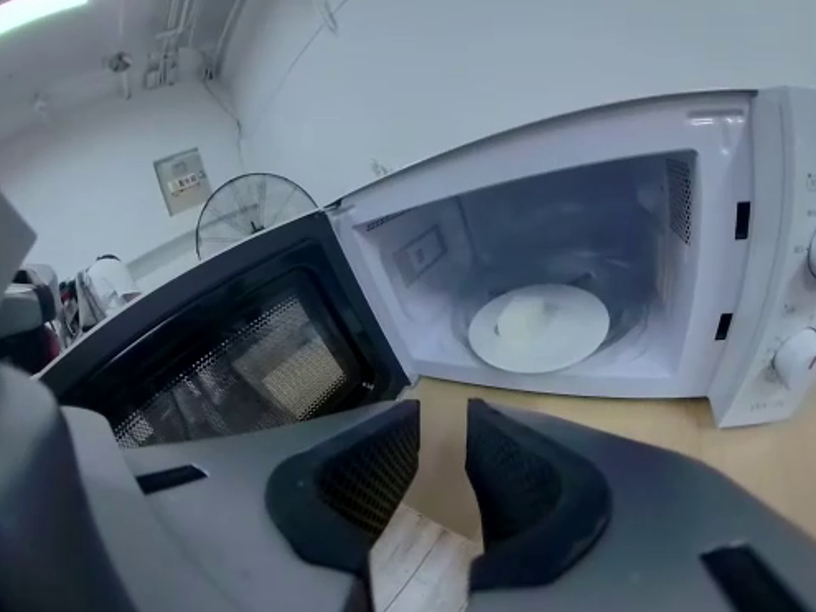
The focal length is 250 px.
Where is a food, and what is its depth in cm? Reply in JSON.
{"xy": [536, 327], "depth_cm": 25.4}
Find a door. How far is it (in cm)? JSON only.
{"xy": [229, 350], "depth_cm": 16.2}
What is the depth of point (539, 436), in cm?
6.5
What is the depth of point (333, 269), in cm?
23.6
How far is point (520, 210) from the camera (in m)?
0.42
